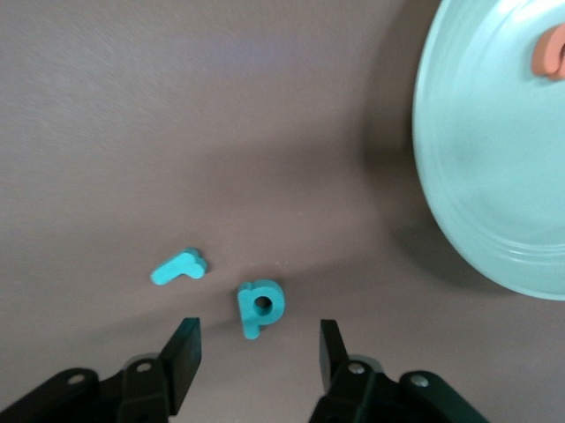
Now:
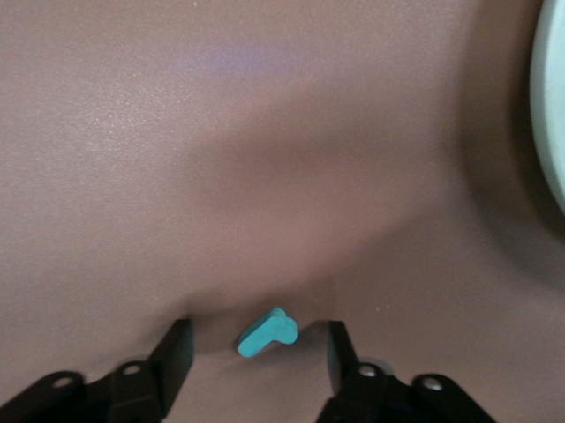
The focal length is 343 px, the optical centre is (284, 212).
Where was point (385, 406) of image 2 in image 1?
on the gripper
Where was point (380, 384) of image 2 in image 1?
on the gripper
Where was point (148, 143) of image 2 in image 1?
[96, 84]
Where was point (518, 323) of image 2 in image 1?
[393, 293]
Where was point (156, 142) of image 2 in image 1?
[103, 85]
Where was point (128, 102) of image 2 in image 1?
[82, 45]
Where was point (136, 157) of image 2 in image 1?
[83, 95]
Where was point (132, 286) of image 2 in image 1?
[66, 209]
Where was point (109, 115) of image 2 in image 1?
[63, 53]
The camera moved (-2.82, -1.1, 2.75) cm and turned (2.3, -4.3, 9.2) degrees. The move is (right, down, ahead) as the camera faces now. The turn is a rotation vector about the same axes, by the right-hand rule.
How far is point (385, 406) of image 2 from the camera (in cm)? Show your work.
In image 1: it moves with the camera, so can't triangulate
Depth ≈ 10.2 cm
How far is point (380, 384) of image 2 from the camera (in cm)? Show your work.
In image 1: it moves with the camera, so can't triangulate
Depth ≈ 10.6 cm
